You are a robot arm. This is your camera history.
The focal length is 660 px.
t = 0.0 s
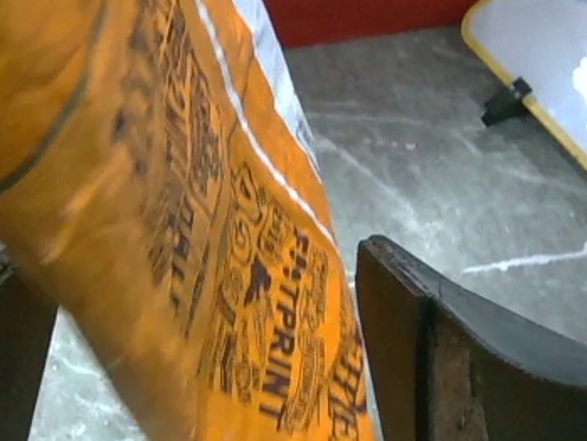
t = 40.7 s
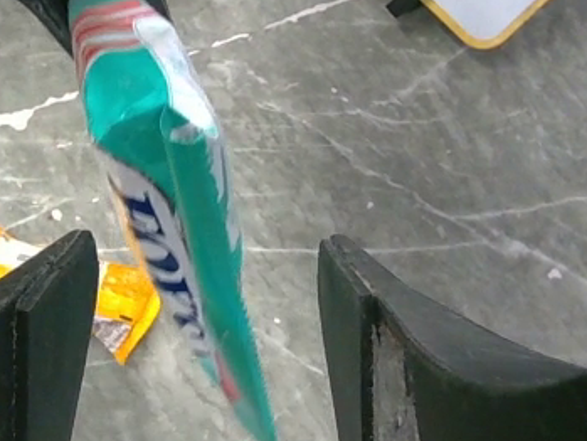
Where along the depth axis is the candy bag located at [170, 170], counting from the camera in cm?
14.9
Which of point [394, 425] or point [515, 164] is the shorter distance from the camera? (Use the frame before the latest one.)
point [394, 425]
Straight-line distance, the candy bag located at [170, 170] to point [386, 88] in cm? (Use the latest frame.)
39.1
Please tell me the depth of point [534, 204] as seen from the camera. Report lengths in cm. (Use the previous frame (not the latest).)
45.7
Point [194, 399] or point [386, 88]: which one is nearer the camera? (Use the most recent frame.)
point [194, 399]
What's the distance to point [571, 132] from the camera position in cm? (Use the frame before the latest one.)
44.9
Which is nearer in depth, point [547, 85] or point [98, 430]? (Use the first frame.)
point [98, 430]
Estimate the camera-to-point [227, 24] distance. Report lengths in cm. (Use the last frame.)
51.1
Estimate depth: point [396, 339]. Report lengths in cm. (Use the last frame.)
9.1
